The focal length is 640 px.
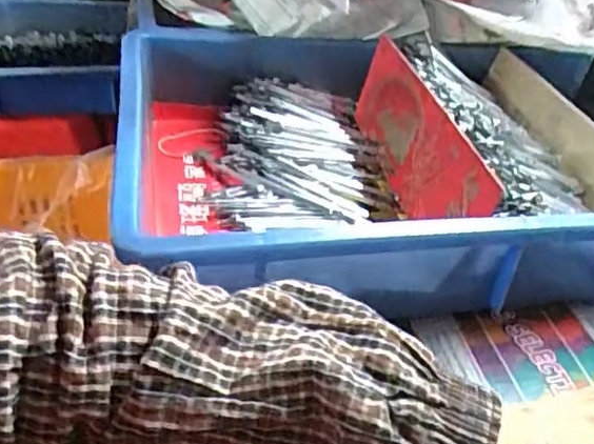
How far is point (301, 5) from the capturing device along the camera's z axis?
21.66 inches

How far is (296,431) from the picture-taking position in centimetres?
24.3

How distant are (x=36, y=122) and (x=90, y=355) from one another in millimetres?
725

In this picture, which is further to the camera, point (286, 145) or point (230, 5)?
point (230, 5)

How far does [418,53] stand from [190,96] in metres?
0.197

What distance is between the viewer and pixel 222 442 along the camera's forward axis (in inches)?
9.71

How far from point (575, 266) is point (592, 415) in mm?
157

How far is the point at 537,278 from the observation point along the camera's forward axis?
38.1 cm

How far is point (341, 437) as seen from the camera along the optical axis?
0.766 ft

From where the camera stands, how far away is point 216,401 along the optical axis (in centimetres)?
24.1

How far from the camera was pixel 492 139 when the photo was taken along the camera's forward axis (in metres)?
0.418

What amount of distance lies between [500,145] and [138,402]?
0.941 feet

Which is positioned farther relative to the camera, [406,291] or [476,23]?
[476,23]

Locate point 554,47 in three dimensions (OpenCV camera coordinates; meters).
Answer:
(0.221, -0.150, 0.543)

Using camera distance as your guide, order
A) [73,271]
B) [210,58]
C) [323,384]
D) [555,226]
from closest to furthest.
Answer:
[323,384]
[73,271]
[555,226]
[210,58]

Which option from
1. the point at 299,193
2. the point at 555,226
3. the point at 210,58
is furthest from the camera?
the point at 210,58

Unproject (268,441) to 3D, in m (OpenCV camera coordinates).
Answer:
(-0.011, 0.086, 0.245)

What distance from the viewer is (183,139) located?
1.768ft

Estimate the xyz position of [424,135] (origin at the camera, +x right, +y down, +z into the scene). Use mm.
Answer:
(91, -62, 453)

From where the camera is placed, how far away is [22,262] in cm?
25.9

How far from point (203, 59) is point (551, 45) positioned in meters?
0.293

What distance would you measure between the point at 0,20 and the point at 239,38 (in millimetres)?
737

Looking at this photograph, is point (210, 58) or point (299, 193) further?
point (210, 58)
